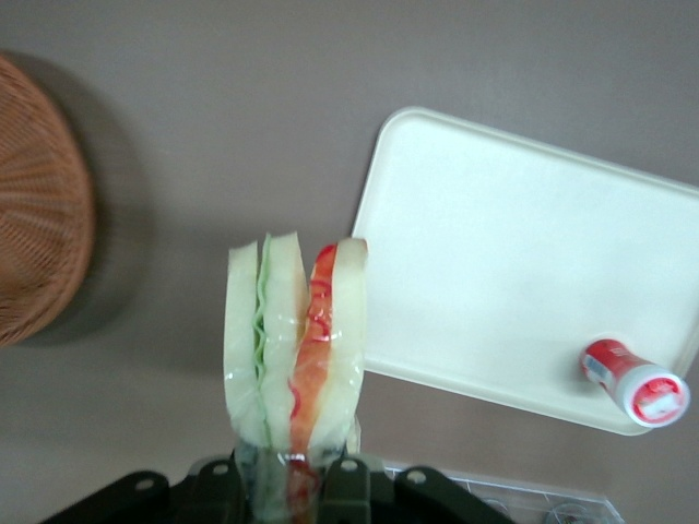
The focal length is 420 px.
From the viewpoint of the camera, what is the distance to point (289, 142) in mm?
404

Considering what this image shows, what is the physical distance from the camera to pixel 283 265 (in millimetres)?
149

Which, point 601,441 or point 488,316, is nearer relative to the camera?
point 488,316

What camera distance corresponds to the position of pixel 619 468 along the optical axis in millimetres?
473

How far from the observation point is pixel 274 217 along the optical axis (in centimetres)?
42.0

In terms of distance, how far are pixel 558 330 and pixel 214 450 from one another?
1.313ft

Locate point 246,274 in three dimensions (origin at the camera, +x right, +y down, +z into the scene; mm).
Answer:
(-38, 3, 153)

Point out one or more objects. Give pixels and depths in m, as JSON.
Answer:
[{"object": "sandwich", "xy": [294, 349], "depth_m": 0.133}, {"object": "basket", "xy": [38, 207], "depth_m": 0.406}, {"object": "tray", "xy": [513, 263], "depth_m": 0.423}]

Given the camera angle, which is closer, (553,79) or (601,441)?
(553,79)

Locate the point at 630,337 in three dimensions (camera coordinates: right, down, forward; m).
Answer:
(0.290, 0.073, 0.438)

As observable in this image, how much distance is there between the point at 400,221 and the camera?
41.6cm

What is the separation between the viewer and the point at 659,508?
1.584 feet

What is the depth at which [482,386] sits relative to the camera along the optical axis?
45.4cm

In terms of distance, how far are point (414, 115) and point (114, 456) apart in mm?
499

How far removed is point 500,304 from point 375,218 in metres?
0.156

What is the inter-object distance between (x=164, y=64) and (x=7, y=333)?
289 millimetres

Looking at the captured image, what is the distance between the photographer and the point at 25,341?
454 millimetres
